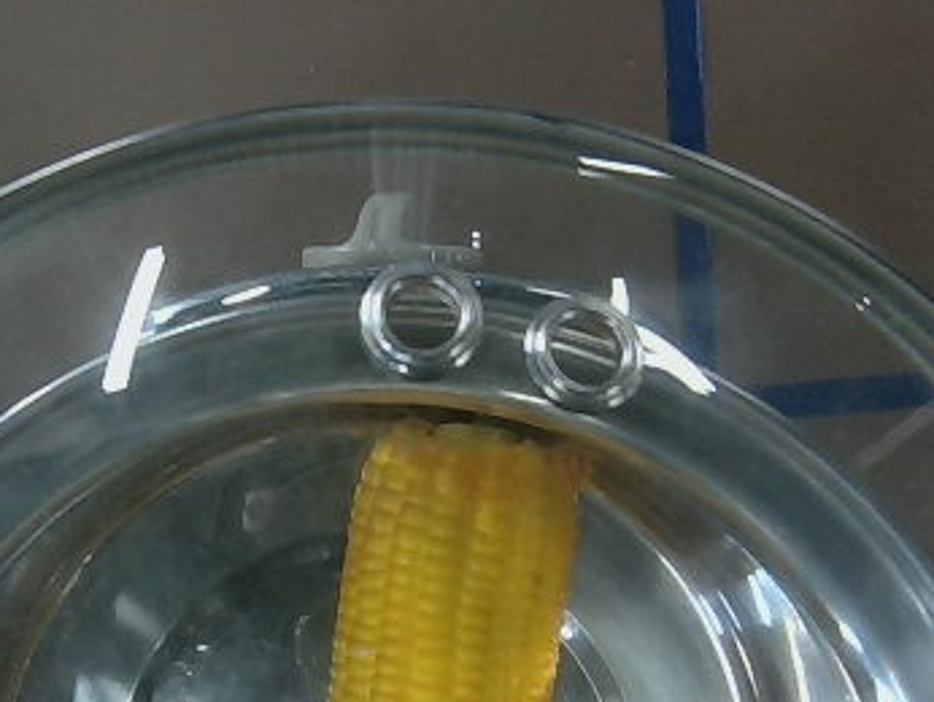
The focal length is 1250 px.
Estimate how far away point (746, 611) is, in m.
0.260
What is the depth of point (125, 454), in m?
0.235
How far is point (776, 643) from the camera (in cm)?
25.5
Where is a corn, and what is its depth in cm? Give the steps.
Position in the image: (460, 557)
Edges: (344, 578), (564, 607)
Size in pixels = √((564 - 344)² + (607 - 578)²) = 222 px
Real size ≈ 4.8 cm
Depth = focal length × real size / size in pixels = 1250 × 4.8 / 222 = 27.0 cm
